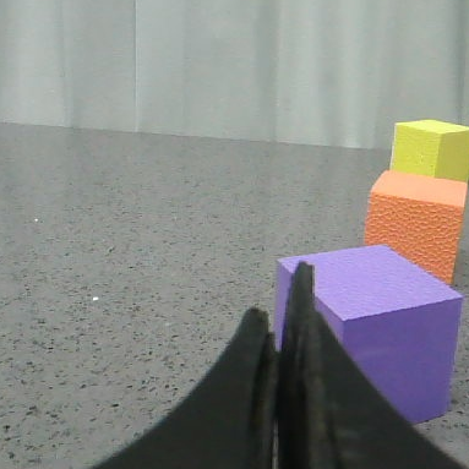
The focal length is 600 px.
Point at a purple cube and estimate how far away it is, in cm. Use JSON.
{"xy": [393, 316], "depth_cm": 23.7}
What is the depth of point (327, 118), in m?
0.779
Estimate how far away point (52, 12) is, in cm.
74.5
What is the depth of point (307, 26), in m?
0.742
